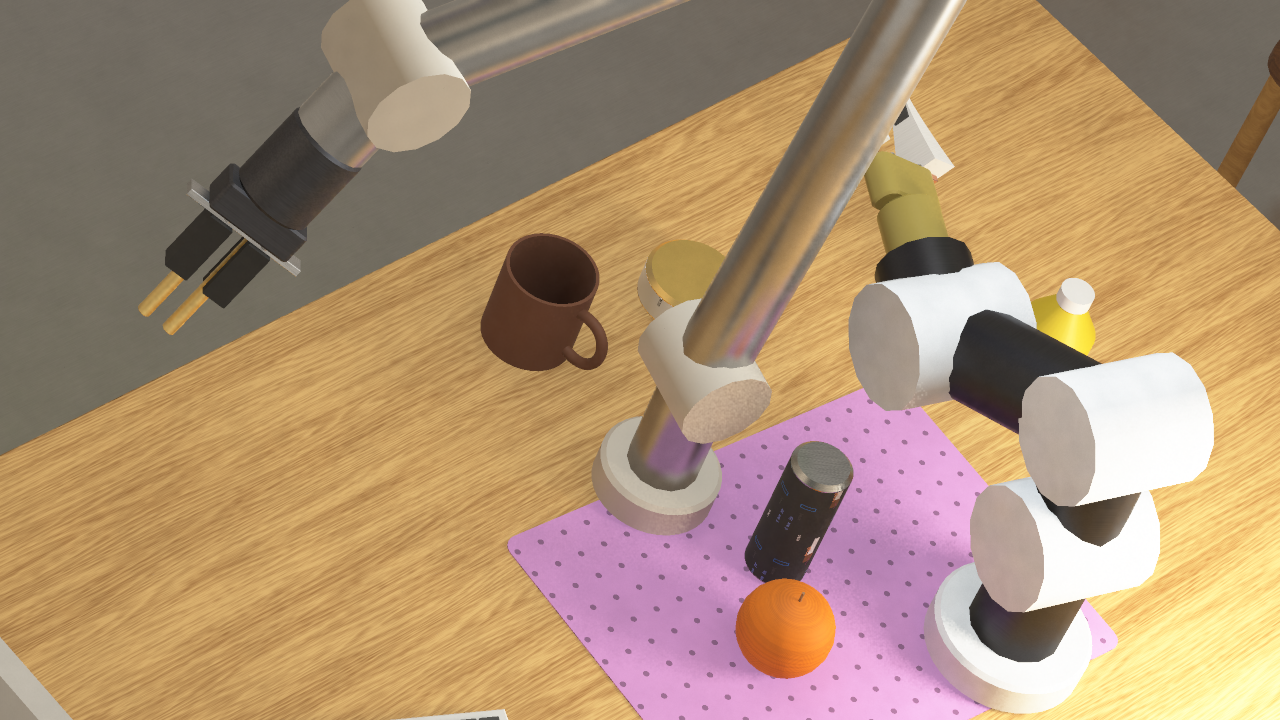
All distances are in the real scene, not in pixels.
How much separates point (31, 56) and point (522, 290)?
1.589m

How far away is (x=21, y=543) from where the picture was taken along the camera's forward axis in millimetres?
3698

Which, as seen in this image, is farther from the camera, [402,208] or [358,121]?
[402,208]

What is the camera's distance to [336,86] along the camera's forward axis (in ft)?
10.949

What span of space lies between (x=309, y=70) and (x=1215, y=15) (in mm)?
1233

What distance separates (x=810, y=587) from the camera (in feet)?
12.496

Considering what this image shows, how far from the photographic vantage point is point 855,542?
3948mm

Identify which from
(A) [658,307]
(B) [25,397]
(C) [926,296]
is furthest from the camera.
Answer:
(B) [25,397]

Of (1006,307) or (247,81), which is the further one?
(247,81)

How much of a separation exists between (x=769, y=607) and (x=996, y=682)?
20.7 centimetres

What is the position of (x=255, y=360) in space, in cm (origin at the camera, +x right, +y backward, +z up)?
(-31.6, -389.1, 0.0)

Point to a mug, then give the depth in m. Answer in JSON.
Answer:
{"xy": [543, 305], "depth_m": 3.911}

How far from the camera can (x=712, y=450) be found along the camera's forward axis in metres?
3.924

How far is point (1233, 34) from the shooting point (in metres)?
5.984

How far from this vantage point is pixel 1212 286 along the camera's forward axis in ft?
14.033

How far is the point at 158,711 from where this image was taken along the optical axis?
3.630 m

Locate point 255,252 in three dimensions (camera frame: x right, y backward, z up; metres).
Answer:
(-0.276, -3.400, 0.077)

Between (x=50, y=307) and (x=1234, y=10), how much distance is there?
1.698 m
